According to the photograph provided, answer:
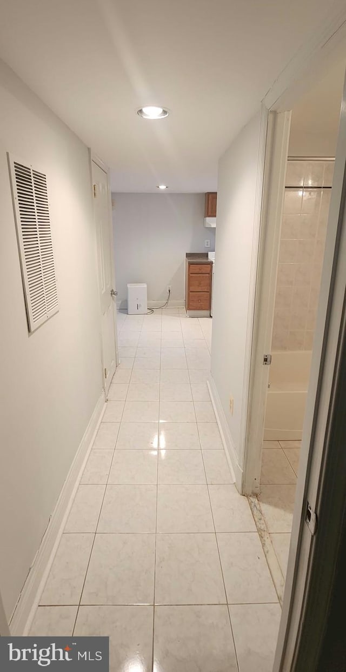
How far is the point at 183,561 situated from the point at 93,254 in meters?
2.16

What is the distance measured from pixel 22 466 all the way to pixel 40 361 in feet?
1.52

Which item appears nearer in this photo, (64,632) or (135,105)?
(64,632)

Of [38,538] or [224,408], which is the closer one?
[38,538]

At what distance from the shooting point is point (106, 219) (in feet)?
10.7

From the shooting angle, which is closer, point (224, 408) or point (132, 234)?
point (224, 408)

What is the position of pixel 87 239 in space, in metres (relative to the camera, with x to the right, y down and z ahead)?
(-0.64, -0.72, 2.50)

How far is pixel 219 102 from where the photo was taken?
1.59m

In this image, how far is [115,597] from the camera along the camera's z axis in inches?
57.7

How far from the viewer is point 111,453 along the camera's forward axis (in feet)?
7.90

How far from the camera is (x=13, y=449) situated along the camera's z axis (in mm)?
1278

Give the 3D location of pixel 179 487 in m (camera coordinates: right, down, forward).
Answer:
(0.04, 0.95, 2.10)

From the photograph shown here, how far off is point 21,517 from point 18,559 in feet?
0.49

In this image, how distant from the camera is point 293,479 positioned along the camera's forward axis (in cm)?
215

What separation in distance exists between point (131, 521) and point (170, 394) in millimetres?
1489

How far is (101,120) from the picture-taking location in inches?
73.2

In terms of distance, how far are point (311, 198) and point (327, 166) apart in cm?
26

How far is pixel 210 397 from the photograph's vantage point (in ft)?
10.5

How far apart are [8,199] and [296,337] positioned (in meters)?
2.49

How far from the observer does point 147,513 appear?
1.90 m

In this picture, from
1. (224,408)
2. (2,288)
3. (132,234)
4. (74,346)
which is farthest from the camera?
(132,234)

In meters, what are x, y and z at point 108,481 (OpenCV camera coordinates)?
(-0.41, 0.93, 2.14)

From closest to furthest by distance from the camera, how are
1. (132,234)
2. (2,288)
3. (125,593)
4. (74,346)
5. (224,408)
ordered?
(2,288)
(125,593)
(74,346)
(224,408)
(132,234)
